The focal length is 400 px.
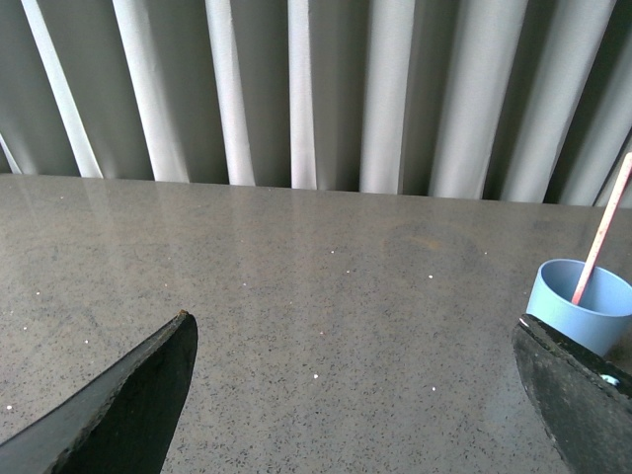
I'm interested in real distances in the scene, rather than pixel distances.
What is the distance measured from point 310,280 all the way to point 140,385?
1.446 feet

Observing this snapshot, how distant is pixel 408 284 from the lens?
50.8 centimetres

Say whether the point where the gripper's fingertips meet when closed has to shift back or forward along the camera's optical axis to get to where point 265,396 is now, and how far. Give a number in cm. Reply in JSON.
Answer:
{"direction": "forward", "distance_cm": 26.1}

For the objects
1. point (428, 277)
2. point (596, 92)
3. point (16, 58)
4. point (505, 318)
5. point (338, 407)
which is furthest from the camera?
point (16, 58)

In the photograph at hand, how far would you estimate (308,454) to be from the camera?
31.6 centimetres

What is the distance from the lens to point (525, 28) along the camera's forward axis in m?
0.57

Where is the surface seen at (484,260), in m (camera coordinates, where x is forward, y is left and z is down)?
(0.560, -0.241, 0.025)

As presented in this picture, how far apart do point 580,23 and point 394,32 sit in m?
0.26

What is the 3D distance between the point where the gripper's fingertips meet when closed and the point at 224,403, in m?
0.30

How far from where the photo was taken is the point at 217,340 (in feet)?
1.39

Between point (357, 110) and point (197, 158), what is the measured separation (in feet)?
1.04

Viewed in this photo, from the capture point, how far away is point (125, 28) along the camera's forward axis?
0.61 metres

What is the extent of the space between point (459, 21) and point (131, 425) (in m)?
0.68

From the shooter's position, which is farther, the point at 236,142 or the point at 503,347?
the point at 236,142

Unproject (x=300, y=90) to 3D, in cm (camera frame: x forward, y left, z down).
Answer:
(63.4, 2.4, -24.5)

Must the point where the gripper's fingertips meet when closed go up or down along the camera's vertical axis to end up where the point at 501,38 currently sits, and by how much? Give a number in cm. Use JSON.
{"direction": "up", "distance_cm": 31.6}

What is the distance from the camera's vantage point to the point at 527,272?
0.54m

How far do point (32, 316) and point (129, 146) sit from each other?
1.383 ft

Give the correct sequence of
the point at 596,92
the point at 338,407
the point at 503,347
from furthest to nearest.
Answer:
the point at 596,92 → the point at 503,347 → the point at 338,407

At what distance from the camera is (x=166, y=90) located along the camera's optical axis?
65.6cm

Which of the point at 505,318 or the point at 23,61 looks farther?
the point at 23,61

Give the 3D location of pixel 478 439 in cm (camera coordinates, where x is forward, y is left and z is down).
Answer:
(32.9, -13.7, 16.6)

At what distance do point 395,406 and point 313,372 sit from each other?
0.08 m

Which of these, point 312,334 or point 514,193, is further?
point 514,193

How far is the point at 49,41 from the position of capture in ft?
2.06

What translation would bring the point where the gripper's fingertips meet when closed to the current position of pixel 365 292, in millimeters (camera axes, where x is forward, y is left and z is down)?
(393, -54, 41)

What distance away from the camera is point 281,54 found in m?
0.64
